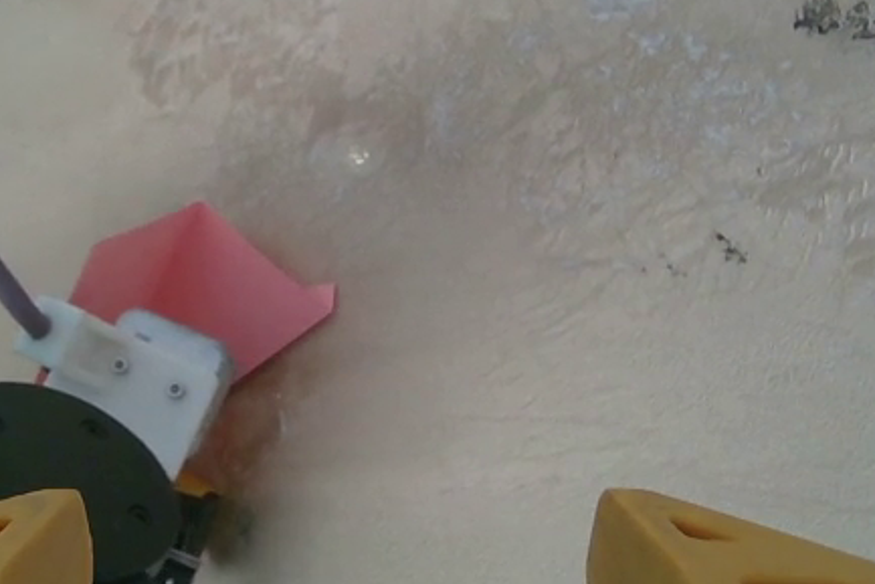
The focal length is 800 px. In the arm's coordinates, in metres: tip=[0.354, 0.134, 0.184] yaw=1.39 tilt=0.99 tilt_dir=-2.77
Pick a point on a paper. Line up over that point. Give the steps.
Paper: at (209, 289)
Going straight down, the gripper lands at: (729, 511)
Offset right in the picture ~ -0.203 m
Offset up in the picture ~ 0.094 m
Picture right, in the arm's axes = (cos(yaw), sin(yaw)) = (cos(1.39), sin(1.39)) = (0.180, 0.984)
Picture up, in the arm's axes = (-sin(yaw), cos(yaw)) = (-0.984, 0.180)
Move = offset right * picture right + offset up * picture up = -0.203 * (0.180, 0.984) + 0.094 * (-0.984, 0.180) = (-0.129, -0.183) m
Goal = tip + move = (0.354, 0.134) + (-0.129, -0.183) = (0.225, -0.049) m
Distance to move = sqrt((-0.129)**2 + (-0.183)**2) = 0.224 m
Lined up before the move (within 0.02 m)? 0.224 >= 0.02, so no
